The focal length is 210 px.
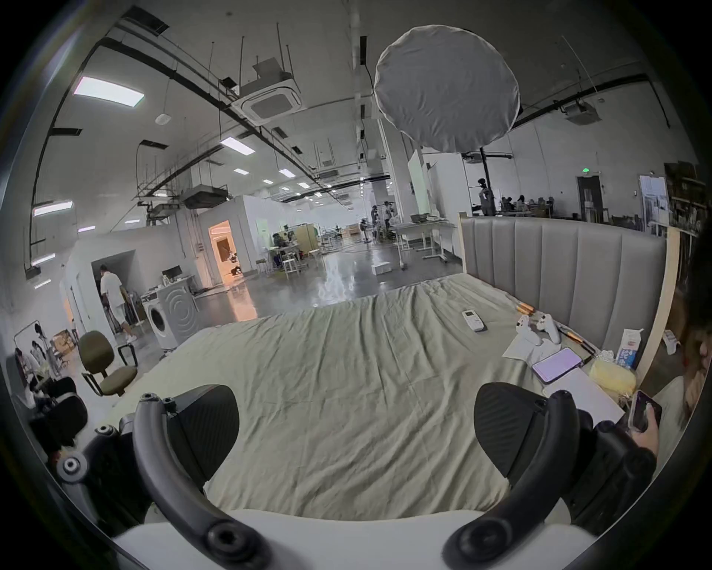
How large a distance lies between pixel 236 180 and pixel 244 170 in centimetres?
46.7

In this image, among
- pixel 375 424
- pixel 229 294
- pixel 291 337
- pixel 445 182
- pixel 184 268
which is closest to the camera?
pixel 375 424

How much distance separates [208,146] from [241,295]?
413.4cm

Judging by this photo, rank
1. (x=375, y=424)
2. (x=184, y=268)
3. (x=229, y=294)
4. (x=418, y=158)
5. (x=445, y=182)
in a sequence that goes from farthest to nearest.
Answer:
(x=184, y=268), (x=229, y=294), (x=418, y=158), (x=445, y=182), (x=375, y=424)

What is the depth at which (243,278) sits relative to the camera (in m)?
6.400

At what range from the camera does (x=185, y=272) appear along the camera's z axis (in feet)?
19.062

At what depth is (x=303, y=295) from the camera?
11.468 ft

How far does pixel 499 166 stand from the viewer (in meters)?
5.798

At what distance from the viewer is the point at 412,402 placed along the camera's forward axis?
1.493 ft

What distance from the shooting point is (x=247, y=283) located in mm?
5584

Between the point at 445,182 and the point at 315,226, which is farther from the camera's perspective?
the point at 315,226

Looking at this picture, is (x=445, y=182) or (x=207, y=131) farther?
(x=207, y=131)

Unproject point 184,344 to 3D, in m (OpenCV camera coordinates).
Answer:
(-1.157, 0.399, 1.073)

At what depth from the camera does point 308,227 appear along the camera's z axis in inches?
268.73

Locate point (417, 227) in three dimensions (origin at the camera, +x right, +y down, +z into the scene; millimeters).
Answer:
(1026, -972, 3375)

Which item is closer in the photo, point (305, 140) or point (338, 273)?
point (338, 273)

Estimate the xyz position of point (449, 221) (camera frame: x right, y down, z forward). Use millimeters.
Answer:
(1602, -1095, 3280)

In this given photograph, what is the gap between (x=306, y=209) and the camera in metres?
7.221

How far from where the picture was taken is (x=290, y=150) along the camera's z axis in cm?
655.1

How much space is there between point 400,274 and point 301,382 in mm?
2883

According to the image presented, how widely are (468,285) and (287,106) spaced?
3.822m

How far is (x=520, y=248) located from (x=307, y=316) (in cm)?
109.3

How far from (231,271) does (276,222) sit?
7.931 feet
